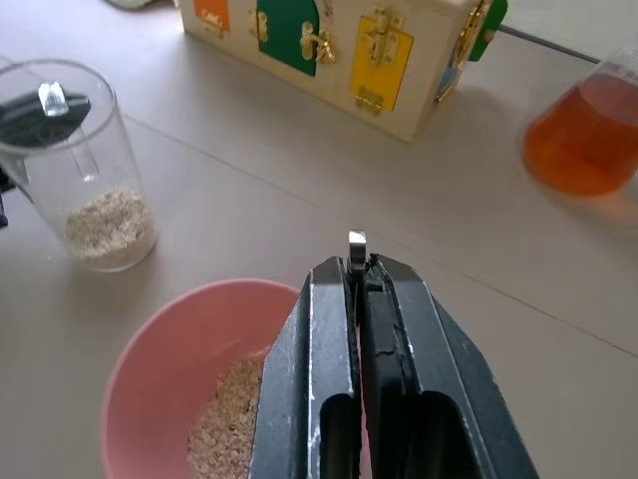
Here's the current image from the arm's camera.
Query: In this picture, how far from the camera is pixel <441, 45>? Tell me briefly.
Result: Estimated at 29.9 centimeters.
Query: the depth at pixel <319, 187>? Answer in a sentence.
Result: It's 34.7 centimeters away.
Query: If I drew a straight line from pixel <263, 98> to pixel <441, 45>, how long would it be? Tell me briefly.
Result: Close to 17.9 centimeters.
Query: Could you estimate how far pixel <109, 305> is from the camera? Answer in a sentence.
Result: It's 27.7 centimeters away.
Query: Depth to pixel <263, 98>, please. Answer in a sentence.
Result: That's 40.0 centimeters.
Query: Give me the range from the camera to pixel <388, 310>. Answer in a sentence.
Result: I'd say 7.2 centimeters.
Query: What is the depth value of pixel <120, 31>? Answer in a sentence.
Result: I'd say 45.1 centimeters.
